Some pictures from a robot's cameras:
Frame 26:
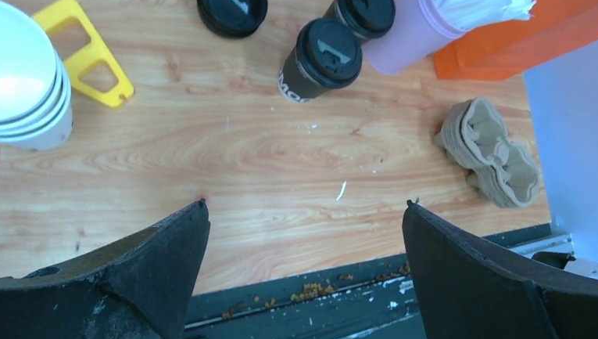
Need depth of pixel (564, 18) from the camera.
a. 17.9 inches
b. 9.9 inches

a

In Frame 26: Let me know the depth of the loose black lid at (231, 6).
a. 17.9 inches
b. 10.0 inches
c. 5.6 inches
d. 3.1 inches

a

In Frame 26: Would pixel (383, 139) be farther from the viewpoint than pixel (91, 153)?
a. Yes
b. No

a

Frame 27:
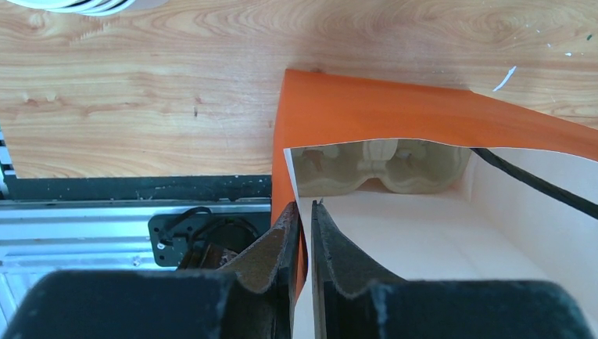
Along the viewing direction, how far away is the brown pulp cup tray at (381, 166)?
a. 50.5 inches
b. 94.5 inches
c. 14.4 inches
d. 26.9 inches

c

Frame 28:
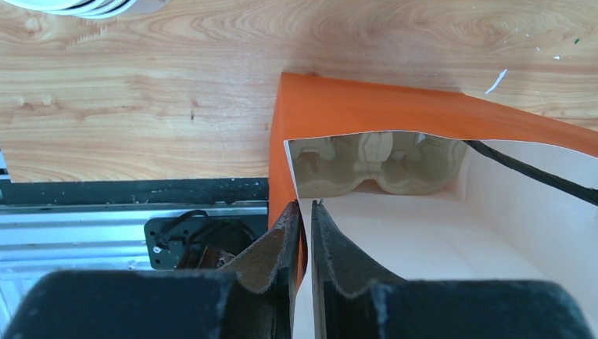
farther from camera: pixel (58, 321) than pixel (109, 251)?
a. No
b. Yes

a

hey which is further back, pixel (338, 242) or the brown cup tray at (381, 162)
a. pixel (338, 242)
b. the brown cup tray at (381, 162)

b

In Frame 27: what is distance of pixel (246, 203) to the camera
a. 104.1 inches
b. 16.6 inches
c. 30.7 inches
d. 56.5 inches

b

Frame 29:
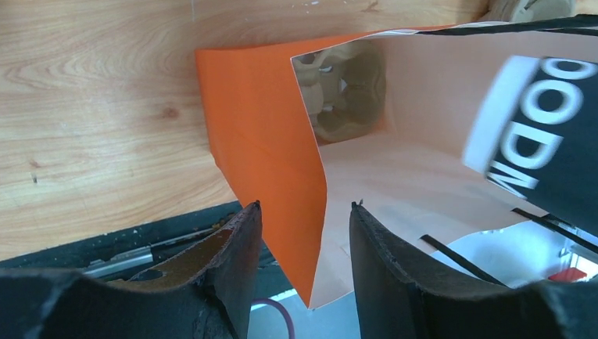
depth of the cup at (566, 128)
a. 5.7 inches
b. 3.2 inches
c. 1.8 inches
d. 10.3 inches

a

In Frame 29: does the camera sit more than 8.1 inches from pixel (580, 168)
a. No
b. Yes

a

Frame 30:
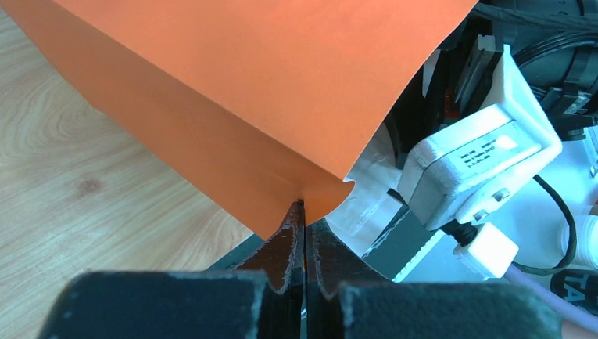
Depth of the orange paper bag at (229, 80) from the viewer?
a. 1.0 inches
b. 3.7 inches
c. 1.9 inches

b

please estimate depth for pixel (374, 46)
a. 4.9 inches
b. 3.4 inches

b

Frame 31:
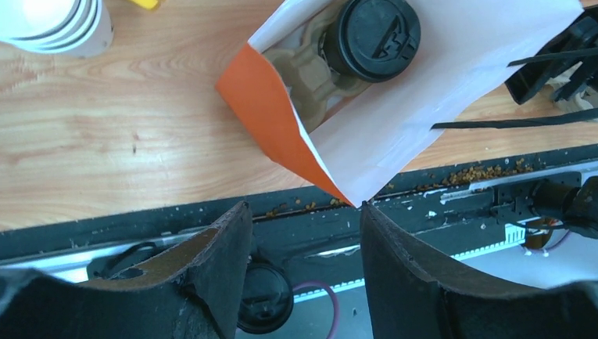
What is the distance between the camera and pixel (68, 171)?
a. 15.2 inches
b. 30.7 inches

a

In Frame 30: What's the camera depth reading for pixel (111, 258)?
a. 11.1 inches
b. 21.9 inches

a

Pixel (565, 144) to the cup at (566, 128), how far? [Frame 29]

0.3 inches

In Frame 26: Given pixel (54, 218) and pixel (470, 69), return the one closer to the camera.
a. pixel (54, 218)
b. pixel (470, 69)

a

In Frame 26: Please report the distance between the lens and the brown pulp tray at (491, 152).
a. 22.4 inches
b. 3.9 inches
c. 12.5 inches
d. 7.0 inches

a

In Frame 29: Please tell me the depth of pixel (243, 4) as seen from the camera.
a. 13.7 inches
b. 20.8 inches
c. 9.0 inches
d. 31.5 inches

a

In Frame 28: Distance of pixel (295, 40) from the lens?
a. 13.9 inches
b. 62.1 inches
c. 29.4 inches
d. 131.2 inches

a

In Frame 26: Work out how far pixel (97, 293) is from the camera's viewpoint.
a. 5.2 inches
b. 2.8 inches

b

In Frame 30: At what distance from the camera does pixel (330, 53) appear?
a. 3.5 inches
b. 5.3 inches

a

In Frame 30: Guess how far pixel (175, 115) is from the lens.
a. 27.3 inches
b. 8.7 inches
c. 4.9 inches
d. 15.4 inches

c

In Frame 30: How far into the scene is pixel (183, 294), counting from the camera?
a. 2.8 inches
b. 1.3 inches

b

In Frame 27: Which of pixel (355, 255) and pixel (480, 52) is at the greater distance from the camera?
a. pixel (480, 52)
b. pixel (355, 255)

a

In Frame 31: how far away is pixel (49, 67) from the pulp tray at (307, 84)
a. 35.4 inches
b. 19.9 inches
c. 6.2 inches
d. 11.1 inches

d

